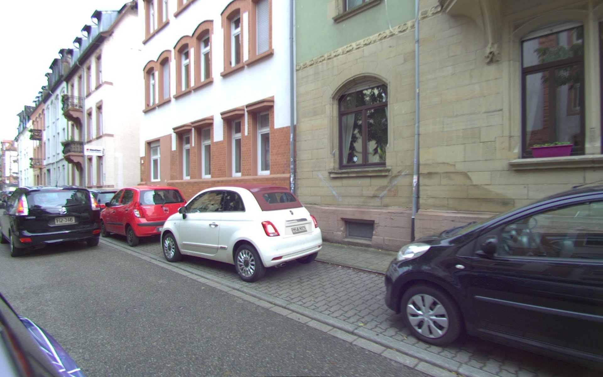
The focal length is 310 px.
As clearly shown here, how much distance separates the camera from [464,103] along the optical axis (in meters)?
5.42

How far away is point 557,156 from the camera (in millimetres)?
4531

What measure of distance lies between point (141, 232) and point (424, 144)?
683cm

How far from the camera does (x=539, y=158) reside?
4.65 metres

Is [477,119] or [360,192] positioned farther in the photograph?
[360,192]

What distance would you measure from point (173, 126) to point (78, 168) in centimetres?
1764

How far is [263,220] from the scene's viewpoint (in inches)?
188

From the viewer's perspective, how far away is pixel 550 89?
15.7 feet

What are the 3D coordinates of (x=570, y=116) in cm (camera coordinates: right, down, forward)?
(694, -175, 795)

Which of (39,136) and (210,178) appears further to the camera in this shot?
(39,136)

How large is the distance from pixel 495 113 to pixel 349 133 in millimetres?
3577

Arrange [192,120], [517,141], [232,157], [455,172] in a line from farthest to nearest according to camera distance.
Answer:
[192,120]
[232,157]
[455,172]
[517,141]

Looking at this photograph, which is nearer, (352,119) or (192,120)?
(352,119)

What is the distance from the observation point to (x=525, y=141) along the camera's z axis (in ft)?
16.5

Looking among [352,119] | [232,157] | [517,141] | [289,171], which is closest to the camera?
[517,141]

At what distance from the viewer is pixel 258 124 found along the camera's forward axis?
394 inches

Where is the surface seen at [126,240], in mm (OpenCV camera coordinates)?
(-4409, 1335, 8100)

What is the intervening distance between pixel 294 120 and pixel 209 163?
5499 millimetres

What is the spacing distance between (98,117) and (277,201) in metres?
22.6

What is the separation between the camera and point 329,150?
7741 millimetres

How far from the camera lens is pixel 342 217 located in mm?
7420

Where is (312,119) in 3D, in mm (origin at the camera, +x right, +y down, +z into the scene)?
(397, -1704, 8102)

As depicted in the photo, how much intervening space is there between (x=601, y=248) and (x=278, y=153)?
711cm
